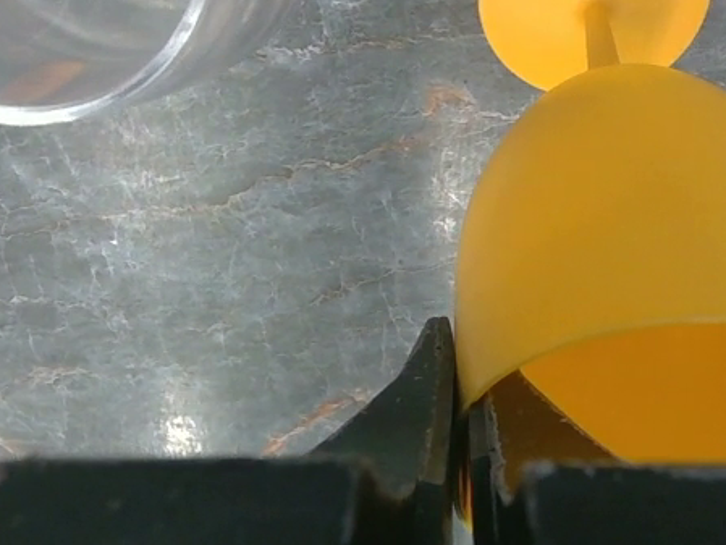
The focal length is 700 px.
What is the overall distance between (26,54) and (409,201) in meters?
0.194

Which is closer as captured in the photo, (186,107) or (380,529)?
(380,529)

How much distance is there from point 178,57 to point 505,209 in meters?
0.058

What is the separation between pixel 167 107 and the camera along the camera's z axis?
0.283 m

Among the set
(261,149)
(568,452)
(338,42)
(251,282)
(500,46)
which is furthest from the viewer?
(251,282)

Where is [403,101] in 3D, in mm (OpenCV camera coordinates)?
(17, -67, 273)

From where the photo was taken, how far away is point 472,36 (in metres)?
0.259

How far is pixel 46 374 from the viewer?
0.352 metres

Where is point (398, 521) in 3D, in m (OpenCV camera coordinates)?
(0.002, 0.016, 0.045)

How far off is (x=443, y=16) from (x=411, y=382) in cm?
18.9

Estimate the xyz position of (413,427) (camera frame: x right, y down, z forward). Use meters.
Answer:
(0.007, 0.019, 0.087)

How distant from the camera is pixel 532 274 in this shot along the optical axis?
0.338ft

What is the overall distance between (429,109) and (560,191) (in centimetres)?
17.1

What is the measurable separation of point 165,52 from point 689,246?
75 mm

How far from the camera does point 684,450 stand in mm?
138

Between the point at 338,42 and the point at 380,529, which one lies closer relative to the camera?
the point at 380,529

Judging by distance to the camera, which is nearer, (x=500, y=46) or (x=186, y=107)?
(x=500, y=46)

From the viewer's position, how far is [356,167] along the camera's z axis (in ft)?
0.947

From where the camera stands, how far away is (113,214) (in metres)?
0.308

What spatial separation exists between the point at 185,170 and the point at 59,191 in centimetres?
5.3

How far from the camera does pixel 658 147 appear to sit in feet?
0.353

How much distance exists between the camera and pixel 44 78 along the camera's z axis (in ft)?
0.355

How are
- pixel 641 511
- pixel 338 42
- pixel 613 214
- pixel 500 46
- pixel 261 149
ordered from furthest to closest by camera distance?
pixel 261 149, pixel 338 42, pixel 500 46, pixel 613 214, pixel 641 511
